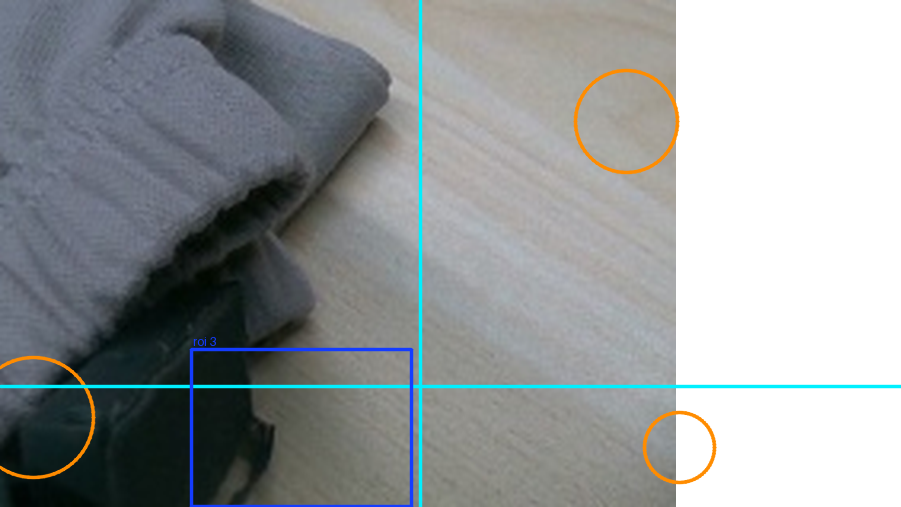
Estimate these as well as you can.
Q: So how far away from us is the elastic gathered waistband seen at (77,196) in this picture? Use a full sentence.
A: The elastic gathered waistband seen at (77,196) sits 0.088 m from the camera.
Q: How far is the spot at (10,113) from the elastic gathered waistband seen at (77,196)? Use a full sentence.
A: distance from the spot at (10,113) to the elastic gathered waistband seen at (77,196) is roughly 0.018 m
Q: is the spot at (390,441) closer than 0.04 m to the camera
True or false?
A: False.
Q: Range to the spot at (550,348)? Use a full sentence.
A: Looking through the camera, the spot at (550,348) is about 0.104 m away.
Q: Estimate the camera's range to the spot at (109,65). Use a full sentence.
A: The distance from the camera to the spot at (109,65) is 0.097 m.
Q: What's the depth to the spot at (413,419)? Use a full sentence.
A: The camera's distance to the spot at (413,419) comes out to 0.101 m.
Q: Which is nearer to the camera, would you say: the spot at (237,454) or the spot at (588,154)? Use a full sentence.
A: Comparing the spot at (237,454) with the spot at (588,154), the nearer to the camera is the spot at (237,454).
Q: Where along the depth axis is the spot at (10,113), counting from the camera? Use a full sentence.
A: The spot at (10,113) sits 0.097 m from the camera.
